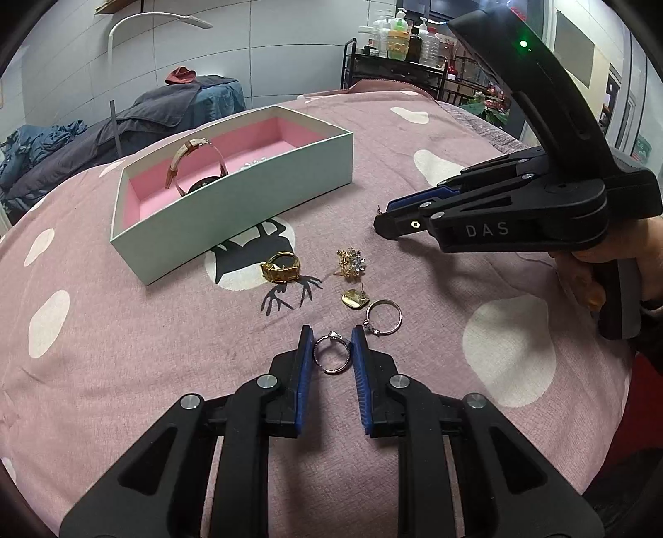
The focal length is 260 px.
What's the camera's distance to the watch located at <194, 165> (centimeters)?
24.7 centimeters
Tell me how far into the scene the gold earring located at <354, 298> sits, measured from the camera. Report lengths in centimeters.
13.9 centimeters
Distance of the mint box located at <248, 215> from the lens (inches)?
7.0 inches
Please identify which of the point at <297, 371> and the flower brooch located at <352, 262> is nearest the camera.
the point at <297, 371>
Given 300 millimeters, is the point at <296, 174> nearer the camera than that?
yes
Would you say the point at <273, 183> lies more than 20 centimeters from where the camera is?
no
